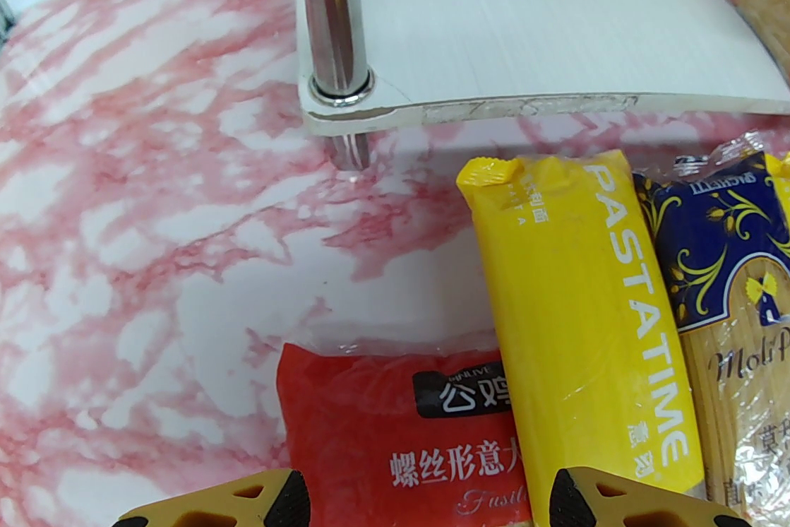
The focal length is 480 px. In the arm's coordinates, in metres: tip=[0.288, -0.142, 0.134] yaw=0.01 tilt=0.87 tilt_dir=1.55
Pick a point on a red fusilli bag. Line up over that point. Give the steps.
Red fusilli bag: pixel (398, 458)
Spot straight below the gripper: (395, 464)
Error right in the image ≈ 0.001 m
Error up in the image ≈ 0.002 m
Image right, in the arm's axes = (cos(yaw), sin(yaw)) = (cos(0.01), sin(0.01)) = (1.000, 0.010)
Image up, in the arm's axes = (-sin(yaw), cos(yaw)) = (-0.010, 1.000)
Move = error right × image right + error up × image up = 0.001 × (1.000, 0.010) + 0.002 × (-0.010, 1.000) = (0.001, 0.002) m
Target = tip + move = (0.288, -0.142) + (0.001, 0.002) = (0.289, -0.140) m
Distance to move = √(0.001² + 0.002²) = 0.002 m
Lined up to begin with (within 0.02 m)? 0.002 < 0.02, so yes
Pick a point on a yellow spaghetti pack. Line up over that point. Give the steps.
Yellow spaghetti pack: pixel (589, 317)
Spot straight below the gripper: (395, 464)
Error right in the image ≈ 0.070 m
Error up in the image ≈ 0.050 m
Image right, in the arm's axes = (cos(yaw), sin(yaw)) = (cos(0.01), sin(0.01)) = (1.000, 0.010)
Image up, in the arm's axes = (-sin(yaw), cos(yaw)) = (-0.010, 1.000)
Move = error right × image right + error up × image up = 0.070 × (1.000, 0.010) + 0.050 × (-0.010, 1.000) = (0.070, 0.051) m
Target = tip + move = (0.288, -0.142) + (0.070, 0.051) = (0.358, -0.091) m
Distance to move = √(0.070² + 0.051²) = 0.087 m
Lined up to begin with (within 0.02 m)? 0.087 ≥ 0.02, so no
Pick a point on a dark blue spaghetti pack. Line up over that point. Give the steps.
Dark blue spaghetti pack: pixel (737, 317)
Spot straight below the gripper: (395, 464)
Error right in the image ≈ 0.136 m
Error up in the image ≈ 0.046 m
Image right, in the arm's axes = (cos(yaw), sin(yaw)) = (cos(0.01), sin(0.01)) = (1.000, 0.010)
Image up, in the arm's axes = (-sin(yaw), cos(yaw)) = (-0.010, 1.000)
Move = error right × image right + error up × image up = 0.136 × (1.000, 0.010) + 0.046 × (-0.010, 1.000) = (0.136, 0.047) m
Target = tip + move = (0.288, -0.142) + (0.136, 0.047) = (0.424, -0.095) m
Distance to move = √(0.136² + 0.047²) = 0.144 m
Lined up to begin with (within 0.02 m)? 0.144 ≥ 0.02, so no
